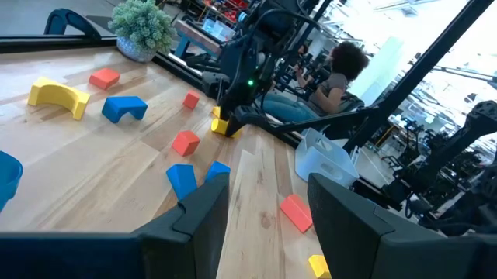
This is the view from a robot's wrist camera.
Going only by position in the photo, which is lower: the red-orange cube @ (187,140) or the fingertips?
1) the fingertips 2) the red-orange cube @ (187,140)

1)

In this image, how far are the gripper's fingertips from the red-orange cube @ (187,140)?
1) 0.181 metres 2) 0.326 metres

2)

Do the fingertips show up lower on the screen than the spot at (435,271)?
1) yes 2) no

2)

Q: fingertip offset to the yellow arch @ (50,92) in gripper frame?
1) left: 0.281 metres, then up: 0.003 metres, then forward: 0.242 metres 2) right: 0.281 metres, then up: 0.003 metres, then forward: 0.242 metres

1)

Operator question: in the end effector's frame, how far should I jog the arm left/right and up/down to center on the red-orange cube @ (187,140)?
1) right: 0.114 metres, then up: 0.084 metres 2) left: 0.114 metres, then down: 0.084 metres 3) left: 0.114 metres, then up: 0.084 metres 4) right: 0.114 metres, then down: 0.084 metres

2)

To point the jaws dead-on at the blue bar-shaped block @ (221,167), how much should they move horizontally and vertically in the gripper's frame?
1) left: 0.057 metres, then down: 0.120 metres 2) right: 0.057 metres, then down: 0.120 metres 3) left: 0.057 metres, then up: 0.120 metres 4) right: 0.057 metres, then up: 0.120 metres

1)

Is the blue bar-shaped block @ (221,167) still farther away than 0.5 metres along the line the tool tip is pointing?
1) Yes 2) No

2)

